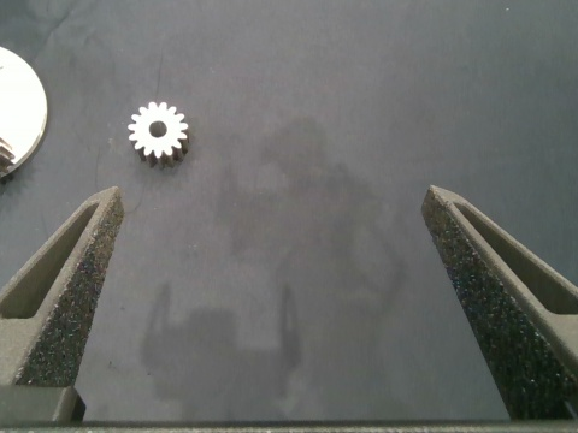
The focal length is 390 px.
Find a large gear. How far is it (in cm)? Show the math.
Pixel: (160, 130)
Endpoints: (158, 105), (158, 162)
Apparent size = 162 - 105 = 57 px
Real size ≈ 5.2 cm
Depth = focal length * real size / apparent size = 390 * 5.2 / 57 = 35.6 cm
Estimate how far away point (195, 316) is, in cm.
33.2
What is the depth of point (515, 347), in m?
0.082
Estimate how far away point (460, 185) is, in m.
0.376
